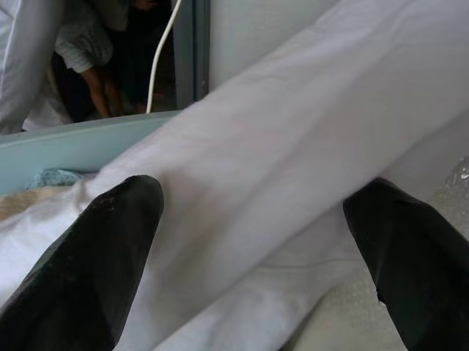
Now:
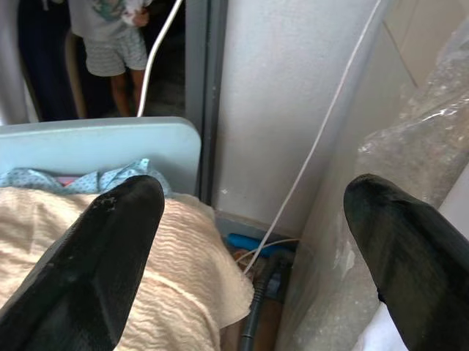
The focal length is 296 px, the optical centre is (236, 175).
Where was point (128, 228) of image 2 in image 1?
on the gripper
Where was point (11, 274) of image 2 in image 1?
hidden
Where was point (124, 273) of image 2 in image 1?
on the gripper
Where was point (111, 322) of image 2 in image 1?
on the gripper
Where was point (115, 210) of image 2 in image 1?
on the gripper
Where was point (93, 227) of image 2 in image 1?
on the gripper
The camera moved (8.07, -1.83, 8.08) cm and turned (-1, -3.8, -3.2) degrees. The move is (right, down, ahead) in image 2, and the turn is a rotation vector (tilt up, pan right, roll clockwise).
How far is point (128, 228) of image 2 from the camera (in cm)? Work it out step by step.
Match in image 1: it moves with the camera, so can't triangulate
Estimated depth ≈ 7.3 cm
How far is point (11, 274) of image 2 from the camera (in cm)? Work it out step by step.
Match in image 1: hidden, so can't triangulate
Estimated depth ≈ 25.2 cm
